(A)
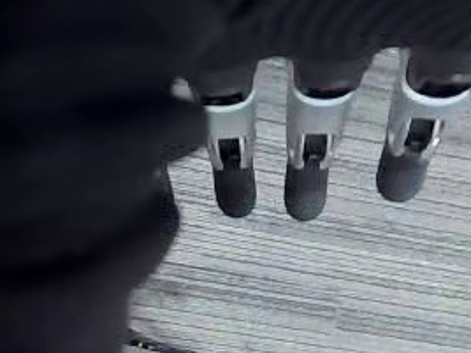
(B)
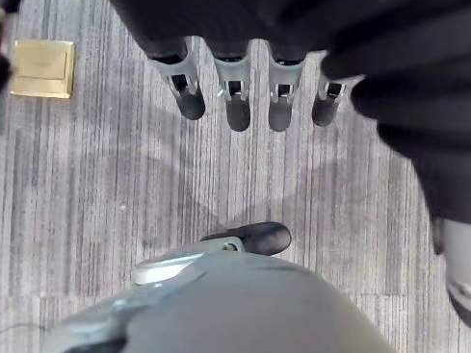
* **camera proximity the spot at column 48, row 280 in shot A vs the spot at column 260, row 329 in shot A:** spot at column 48, row 280 in shot A
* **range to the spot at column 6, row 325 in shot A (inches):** 2.7
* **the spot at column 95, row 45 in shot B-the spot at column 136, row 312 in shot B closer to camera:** spot at column 136, row 312 in shot B
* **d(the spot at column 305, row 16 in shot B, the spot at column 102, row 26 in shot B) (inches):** 24.3
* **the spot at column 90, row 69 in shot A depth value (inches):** 2.5
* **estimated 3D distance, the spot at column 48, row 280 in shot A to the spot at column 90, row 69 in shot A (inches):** 1.0
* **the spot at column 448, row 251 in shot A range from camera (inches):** 25.7
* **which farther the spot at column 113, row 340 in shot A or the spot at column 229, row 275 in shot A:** spot at column 229, row 275 in shot A
